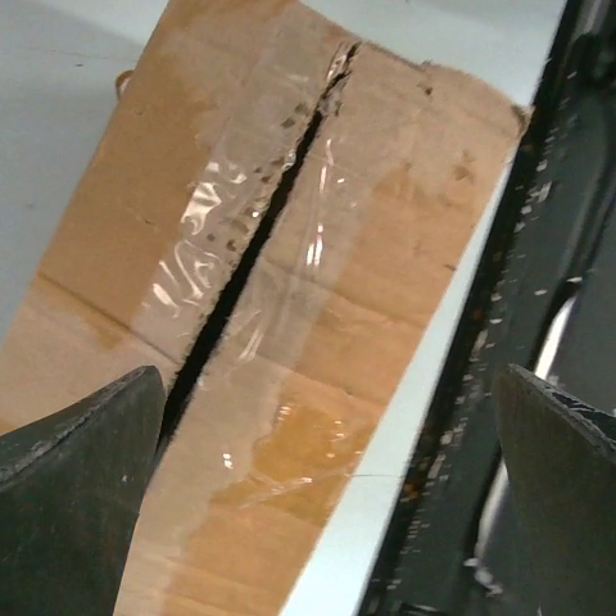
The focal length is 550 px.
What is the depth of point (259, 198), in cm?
18.3
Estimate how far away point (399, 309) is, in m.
0.200
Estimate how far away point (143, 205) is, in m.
0.190
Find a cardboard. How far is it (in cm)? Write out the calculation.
Position in the image: (271, 112)
Edges: (60, 229), (392, 393)
Span in pixels = √((392 - 60)² + (393 - 229)²) = 370 px
True span ≈ 13.4 cm
Depth = focal length × true span / span in pixels = 550 × 13.4 / 370 = 19.9 cm
